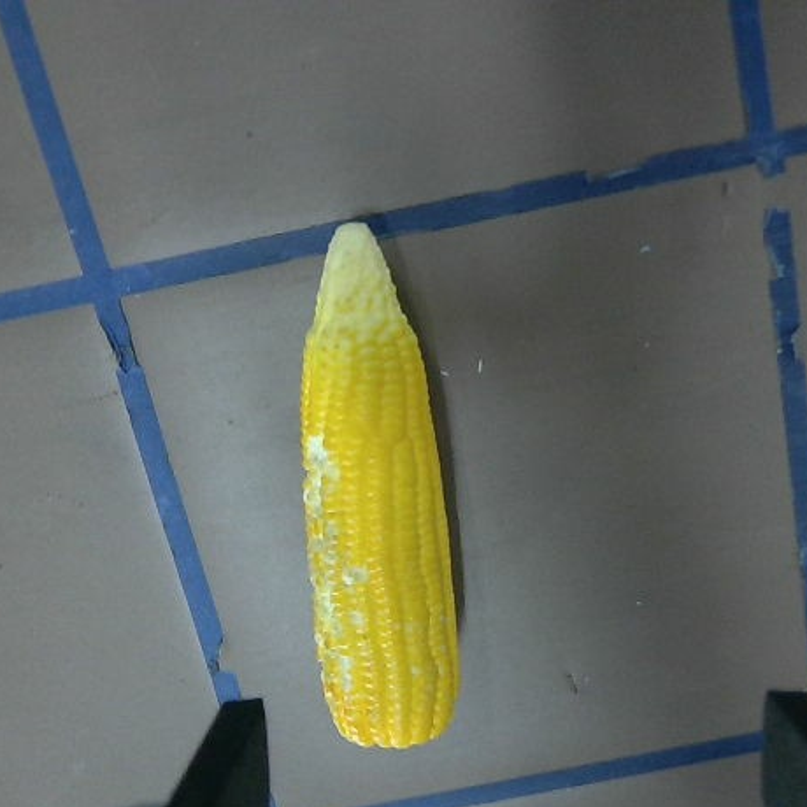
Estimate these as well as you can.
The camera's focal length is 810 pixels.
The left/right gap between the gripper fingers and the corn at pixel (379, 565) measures 35 millimeters left.
